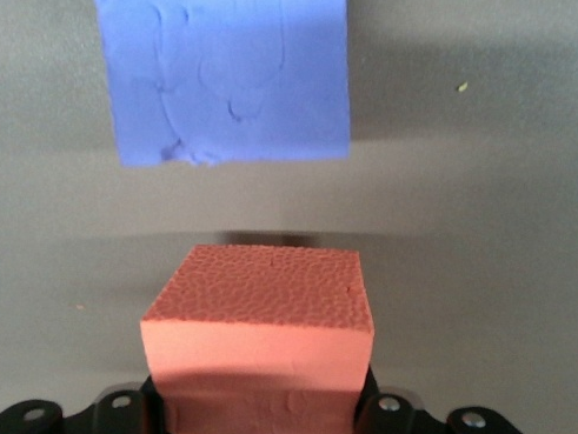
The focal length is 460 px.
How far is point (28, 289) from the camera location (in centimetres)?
19.9

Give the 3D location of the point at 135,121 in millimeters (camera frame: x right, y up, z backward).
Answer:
(-38, 24, -114)

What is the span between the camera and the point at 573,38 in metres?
0.16

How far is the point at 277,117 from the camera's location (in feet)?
0.38

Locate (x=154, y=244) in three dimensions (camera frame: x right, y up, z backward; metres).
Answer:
(-0.056, -0.011, -0.191)

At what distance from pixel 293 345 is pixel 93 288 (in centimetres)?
11.9

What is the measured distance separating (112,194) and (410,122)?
0.397ft

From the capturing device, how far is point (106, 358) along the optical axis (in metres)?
0.21

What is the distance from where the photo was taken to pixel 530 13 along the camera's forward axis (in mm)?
160

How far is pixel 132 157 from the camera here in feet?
0.38

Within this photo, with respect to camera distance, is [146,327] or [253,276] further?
[253,276]

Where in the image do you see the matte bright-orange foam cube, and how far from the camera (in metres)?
[258,326], 0.113 metres

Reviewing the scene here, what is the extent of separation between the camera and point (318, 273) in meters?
0.14

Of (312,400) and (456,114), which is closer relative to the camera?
(312,400)

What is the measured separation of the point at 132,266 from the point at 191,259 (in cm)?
5.4

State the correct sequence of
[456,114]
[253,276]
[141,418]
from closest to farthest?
[141,418], [253,276], [456,114]

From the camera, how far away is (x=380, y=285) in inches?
7.69

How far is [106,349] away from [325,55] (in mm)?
166
